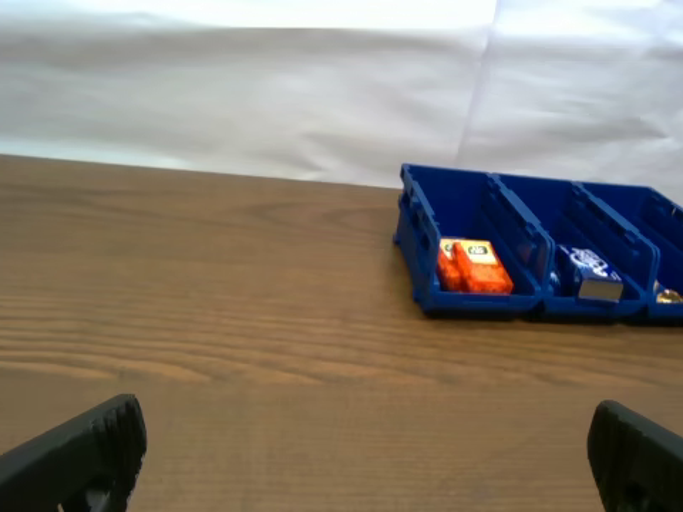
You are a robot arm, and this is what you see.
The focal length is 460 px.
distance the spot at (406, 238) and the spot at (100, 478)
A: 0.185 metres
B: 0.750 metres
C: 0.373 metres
C: 0.373 metres
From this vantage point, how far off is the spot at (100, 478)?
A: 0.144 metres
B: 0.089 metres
B: 0.089 metres
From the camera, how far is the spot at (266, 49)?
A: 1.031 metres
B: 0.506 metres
B: 0.506 metres
